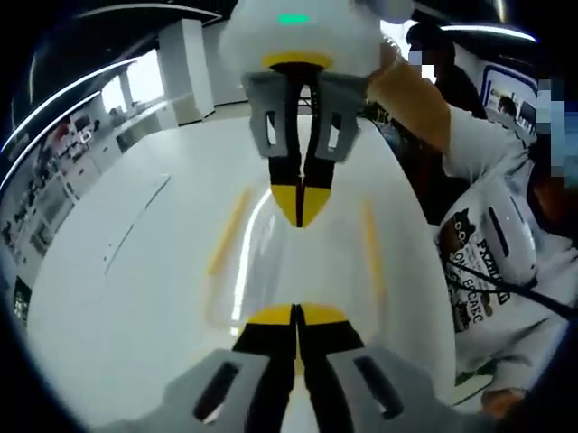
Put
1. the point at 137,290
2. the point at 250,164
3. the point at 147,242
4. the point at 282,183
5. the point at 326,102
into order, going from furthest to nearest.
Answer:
the point at 250,164, the point at 147,242, the point at 137,290, the point at 282,183, the point at 326,102

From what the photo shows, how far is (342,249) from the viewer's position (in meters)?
0.250

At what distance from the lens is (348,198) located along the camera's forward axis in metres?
0.321

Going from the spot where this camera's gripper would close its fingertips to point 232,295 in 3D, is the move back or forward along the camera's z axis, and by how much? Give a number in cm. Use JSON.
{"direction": "forward", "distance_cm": 8.5}

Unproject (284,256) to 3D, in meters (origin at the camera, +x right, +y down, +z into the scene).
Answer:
(-0.012, 0.053, 0.247)

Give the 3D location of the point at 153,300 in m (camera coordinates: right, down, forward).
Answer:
(-0.197, 0.119, 0.194)

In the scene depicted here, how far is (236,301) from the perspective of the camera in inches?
7.99

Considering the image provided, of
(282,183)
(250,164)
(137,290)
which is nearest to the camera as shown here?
(282,183)

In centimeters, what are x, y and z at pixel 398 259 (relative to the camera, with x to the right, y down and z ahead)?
(14.4, 6.0, 23.1)

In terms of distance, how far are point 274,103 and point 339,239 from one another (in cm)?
19.8

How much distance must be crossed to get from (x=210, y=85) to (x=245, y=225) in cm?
528.7

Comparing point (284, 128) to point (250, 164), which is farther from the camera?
point (250, 164)

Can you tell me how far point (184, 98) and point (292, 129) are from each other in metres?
4.563

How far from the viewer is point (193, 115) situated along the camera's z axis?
11.215 feet

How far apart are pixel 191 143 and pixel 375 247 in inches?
25.14

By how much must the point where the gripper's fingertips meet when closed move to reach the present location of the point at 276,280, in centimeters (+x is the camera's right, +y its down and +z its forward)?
(-1.8, 2.8, 9.8)

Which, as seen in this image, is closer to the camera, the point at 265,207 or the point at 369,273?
the point at 369,273

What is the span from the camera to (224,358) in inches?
2.05

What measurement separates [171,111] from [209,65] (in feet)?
7.660

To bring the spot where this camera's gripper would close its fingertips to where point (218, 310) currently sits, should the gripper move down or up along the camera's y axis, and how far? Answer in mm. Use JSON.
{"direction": "down", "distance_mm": 62}

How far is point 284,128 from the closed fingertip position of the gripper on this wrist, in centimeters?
11.4

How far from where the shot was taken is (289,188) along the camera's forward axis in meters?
0.156

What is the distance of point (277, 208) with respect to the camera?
31.1 cm

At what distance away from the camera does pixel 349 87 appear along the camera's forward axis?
9.9 centimetres

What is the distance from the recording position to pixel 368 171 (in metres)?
0.382

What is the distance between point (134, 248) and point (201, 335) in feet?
0.727

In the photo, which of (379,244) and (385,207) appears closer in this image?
(379,244)
